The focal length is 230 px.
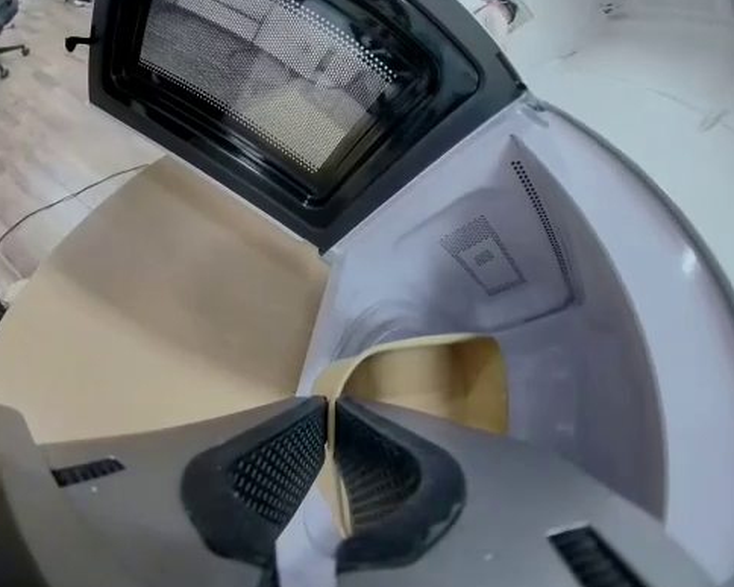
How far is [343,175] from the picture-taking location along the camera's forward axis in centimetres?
18.3

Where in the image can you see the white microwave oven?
(633, 351)

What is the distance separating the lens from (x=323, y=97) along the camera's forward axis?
137mm

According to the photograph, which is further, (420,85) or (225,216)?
(225,216)

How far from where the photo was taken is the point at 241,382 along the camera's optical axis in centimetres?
16.3

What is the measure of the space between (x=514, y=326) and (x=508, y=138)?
0.821 ft

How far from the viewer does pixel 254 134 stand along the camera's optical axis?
161 millimetres

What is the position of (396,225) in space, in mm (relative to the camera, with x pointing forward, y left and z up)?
(200, -27, 61)

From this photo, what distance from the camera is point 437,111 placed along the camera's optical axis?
0.417 feet

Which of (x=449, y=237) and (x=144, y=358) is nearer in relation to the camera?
(x=144, y=358)

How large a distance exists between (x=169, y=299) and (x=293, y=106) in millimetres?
186

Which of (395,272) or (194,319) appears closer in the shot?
(194,319)

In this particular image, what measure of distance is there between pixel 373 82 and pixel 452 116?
59 millimetres

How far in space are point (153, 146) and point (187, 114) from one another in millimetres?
68

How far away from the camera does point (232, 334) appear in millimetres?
171

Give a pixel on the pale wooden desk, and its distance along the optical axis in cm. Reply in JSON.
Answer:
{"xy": [149, 304], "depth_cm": 13.0}

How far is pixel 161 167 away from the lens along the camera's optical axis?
157 millimetres

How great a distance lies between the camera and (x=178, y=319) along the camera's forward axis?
0.471 feet

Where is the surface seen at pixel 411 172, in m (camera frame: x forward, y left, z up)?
(0.165, -0.037, 0.093)
